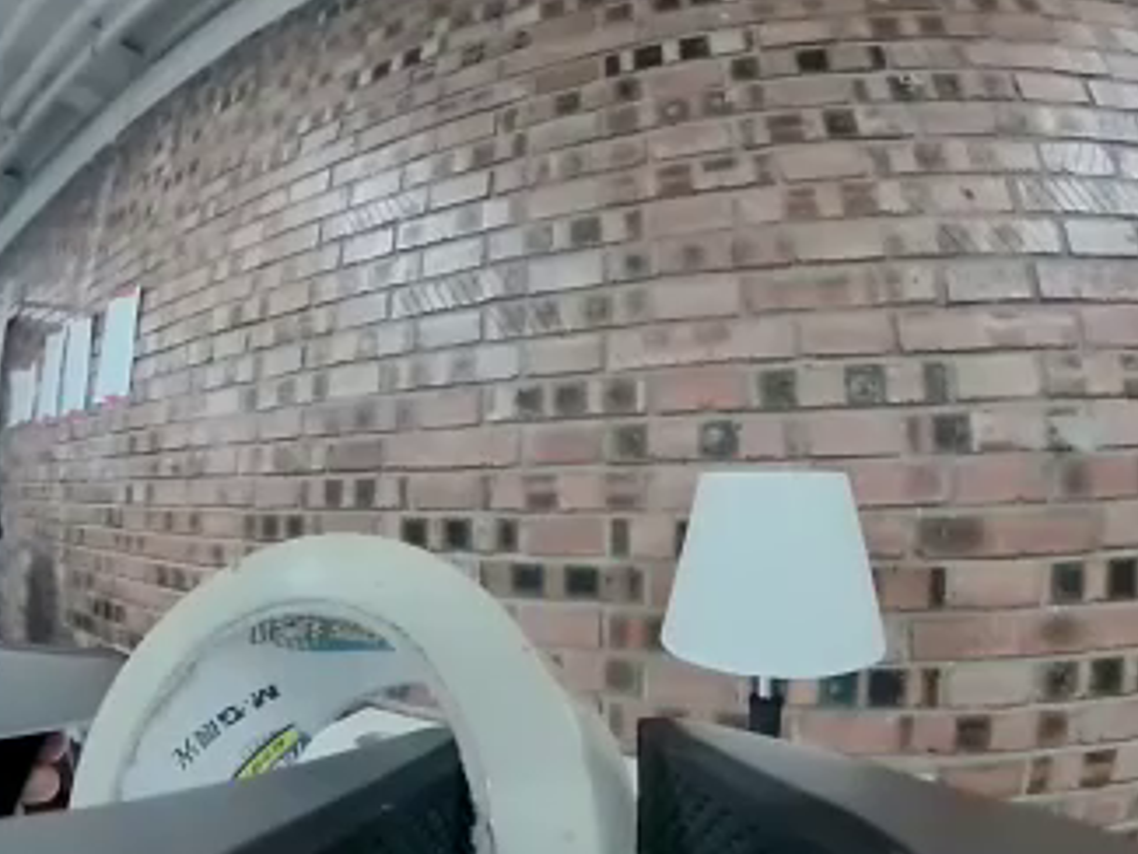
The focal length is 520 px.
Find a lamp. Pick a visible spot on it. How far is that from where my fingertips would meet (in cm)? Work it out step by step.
Where the fingertips would meet: pixel (535, 716), depth ≈ 10.7 cm
Lamp: pixel (768, 589), depth ≈ 40.4 cm
Ahead = object depth - fingertip depth = 40.4 - 10.7 = 29.7 cm
Right of the fingertips ≈ 16.8 cm
Down from the fingertips ≈ 4.5 cm
Straight-line distance = √(ahead² + right² + down²) = √(29.7² + 16.8² + 4.5²) = 34.4 cm
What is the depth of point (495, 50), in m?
0.79
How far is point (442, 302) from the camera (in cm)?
77.2
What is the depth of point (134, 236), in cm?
118.3
